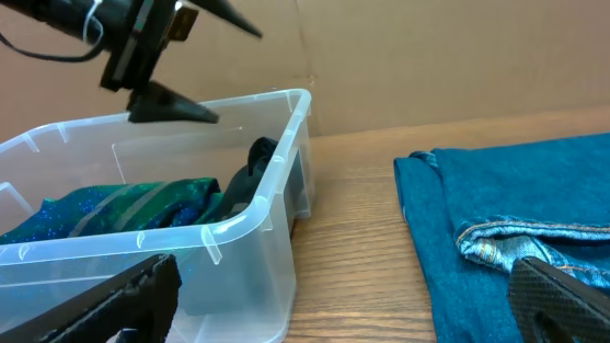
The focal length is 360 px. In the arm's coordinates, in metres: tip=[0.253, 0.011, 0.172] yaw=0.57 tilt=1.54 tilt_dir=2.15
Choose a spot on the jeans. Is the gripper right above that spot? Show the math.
Jeans: at (580, 202)
Going straight down, the gripper lands: below the image
Gap right in the image ≈ 0.189 m
Gap up in the image ≈ 0.190 m
Image right, in the arm's axes = (cos(yaw), sin(yaw)) = (cos(0.57), sin(0.57)) = (0.842, 0.540)
Image up, in the arm's axes = (-sin(yaw), cos(yaw)) = (-0.540, 0.842)
Move = gap right × image right + gap up × image up = 0.189 × (0.842, 0.540) + 0.190 × (-0.540, 0.842) = (0.057, 0.262) m
New position = tip + move = (0.253, 0.011) + (0.057, 0.262) = (0.310, 0.273) m
Distance to move = √(0.057² + 0.262²) = 0.268 m
Lined up (within 0.02 m)? 0.268 ≥ 0.02, so no
